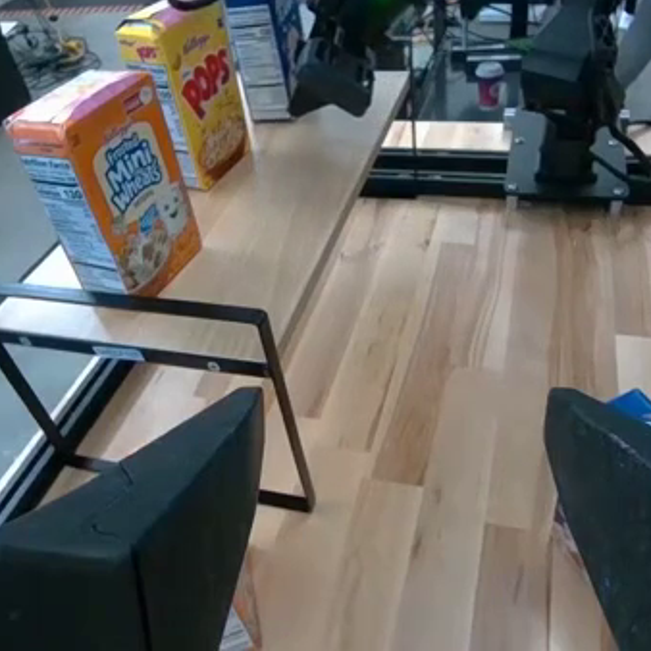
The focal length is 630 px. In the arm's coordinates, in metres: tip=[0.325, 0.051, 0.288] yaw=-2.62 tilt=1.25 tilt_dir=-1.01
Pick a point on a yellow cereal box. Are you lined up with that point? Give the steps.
Yellow cereal box: pixel (170, 41)
Going straight down, the gripper lands: below the picture
Gap right in the picture ≈ -0.139 m
Gap up in the picture ≈ 0.364 m
Picture right, in the arm's axes = (cos(yaw), sin(yaw)) = (cos(-2.62), sin(-2.62)) = (-0.867, -0.498)
Picture up, in the arm's axes = (-sin(yaw), cos(yaw)) = (0.498, -0.867)
Move = gap right × picture right + gap up × picture up = -0.139 × (-0.867, -0.498) + 0.364 × (0.498, -0.867) = (0.302, -0.246) m
Goal = tip + move = (0.325, 0.051) + (0.302, -0.246) = (0.627, -0.195) m
Length of the move = √(0.302² + (-0.246)²) = 0.390 m
Lined up (within 0.02 m)? 0.390 ≥ 0.02, so no
